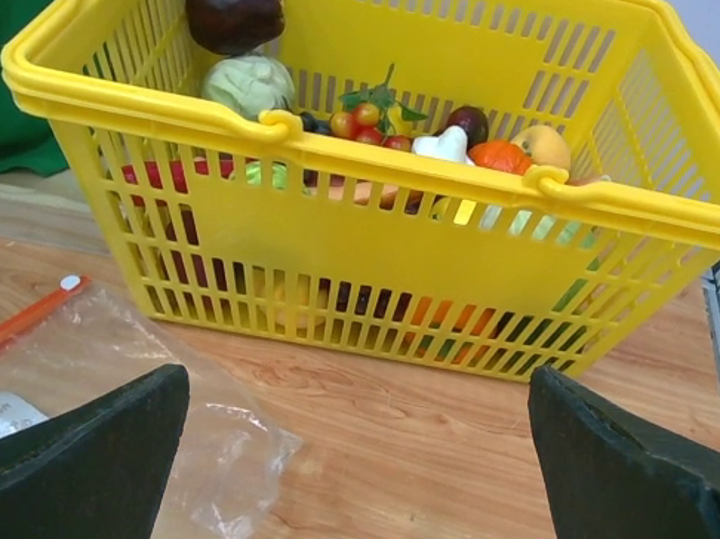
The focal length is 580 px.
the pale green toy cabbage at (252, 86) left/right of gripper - left
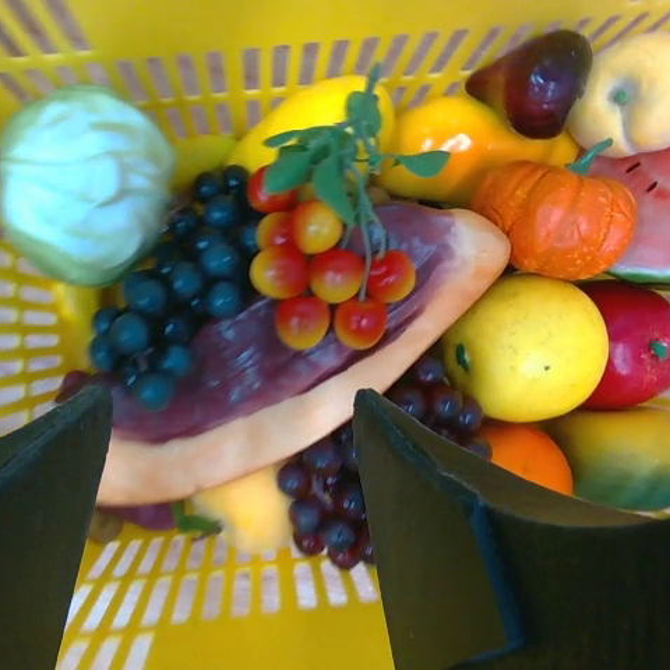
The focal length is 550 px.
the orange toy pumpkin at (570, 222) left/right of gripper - right
